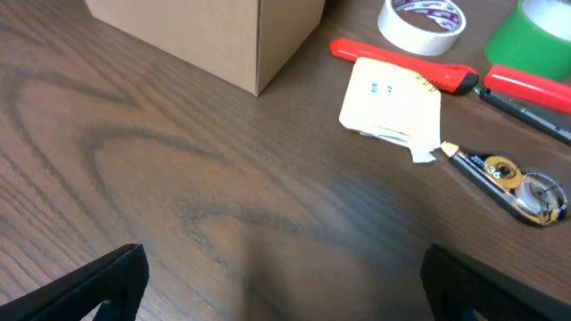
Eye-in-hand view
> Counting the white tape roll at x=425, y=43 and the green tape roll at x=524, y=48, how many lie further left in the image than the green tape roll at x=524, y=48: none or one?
one
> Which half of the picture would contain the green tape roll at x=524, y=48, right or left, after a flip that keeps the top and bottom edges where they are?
left
